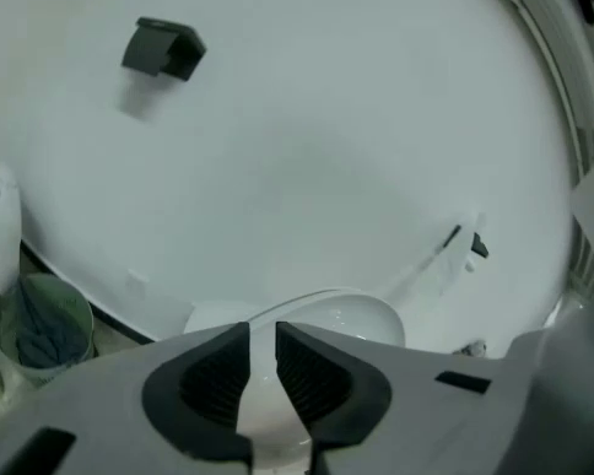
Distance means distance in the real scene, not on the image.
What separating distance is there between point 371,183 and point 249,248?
15.49 inches

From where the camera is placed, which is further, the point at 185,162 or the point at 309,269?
the point at 309,269

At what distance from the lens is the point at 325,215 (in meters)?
0.523

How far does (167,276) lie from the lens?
519mm

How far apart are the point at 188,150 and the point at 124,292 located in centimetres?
60.3

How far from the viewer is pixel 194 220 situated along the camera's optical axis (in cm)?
47.2

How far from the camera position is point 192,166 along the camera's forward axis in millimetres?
420

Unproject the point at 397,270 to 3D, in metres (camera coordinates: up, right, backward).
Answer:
(-0.116, 0.355, -0.633)

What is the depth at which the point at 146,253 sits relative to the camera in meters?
0.482

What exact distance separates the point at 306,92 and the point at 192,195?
40.6 cm

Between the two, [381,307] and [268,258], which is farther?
[268,258]

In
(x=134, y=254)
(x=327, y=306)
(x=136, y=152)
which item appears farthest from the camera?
(x=134, y=254)

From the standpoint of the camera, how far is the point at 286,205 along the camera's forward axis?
497mm

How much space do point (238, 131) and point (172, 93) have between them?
21.9cm

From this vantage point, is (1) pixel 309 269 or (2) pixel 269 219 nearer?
(2) pixel 269 219

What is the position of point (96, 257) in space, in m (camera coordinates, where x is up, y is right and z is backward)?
(-0.081, -0.743, -0.451)

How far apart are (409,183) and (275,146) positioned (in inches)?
16.01

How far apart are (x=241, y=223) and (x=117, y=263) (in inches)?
19.73

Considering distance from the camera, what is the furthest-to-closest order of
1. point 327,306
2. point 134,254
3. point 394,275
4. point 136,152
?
point 394,275 → point 134,254 → point 136,152 → point 327,306

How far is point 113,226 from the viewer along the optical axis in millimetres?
431

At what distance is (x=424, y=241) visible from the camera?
607 millimetres

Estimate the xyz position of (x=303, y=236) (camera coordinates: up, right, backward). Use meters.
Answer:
(0.003, 0.020, -0.536)

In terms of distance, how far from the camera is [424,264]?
640 millimetres
